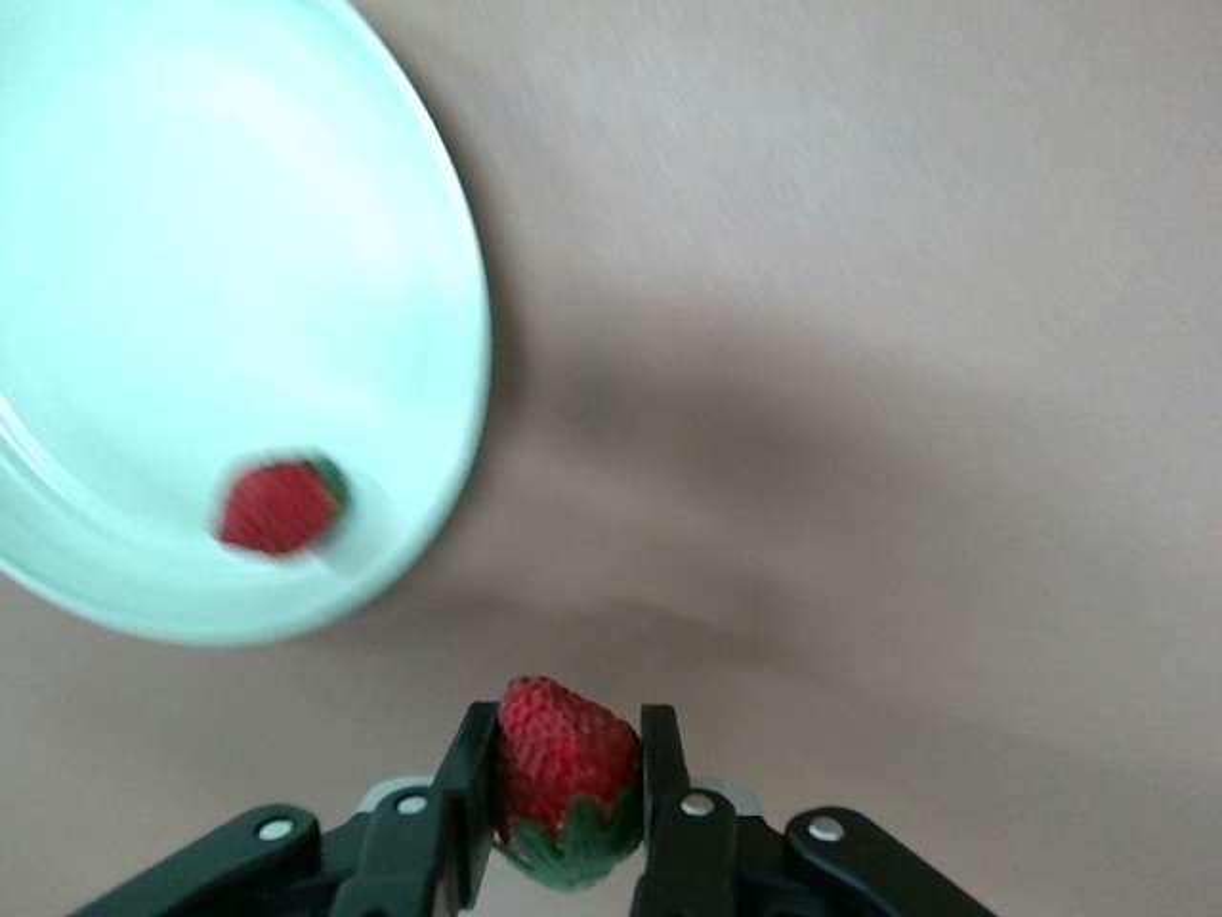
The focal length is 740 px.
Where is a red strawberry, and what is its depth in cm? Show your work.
Position in the image: (281, 505)
Opposite edges: (282, 461), (282, 553)
Apparent size = 553 - 461 = 92 px
Physical size ≈ 2.7 cm
Depth = focal length * physical size / apparent size = 740 * 2.7 / 92 = 21.7 cm
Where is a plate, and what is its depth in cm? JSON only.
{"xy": [243, 268], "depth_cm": 21.5}
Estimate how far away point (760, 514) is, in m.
0.219
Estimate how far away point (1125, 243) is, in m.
0.188
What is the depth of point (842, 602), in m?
0.224
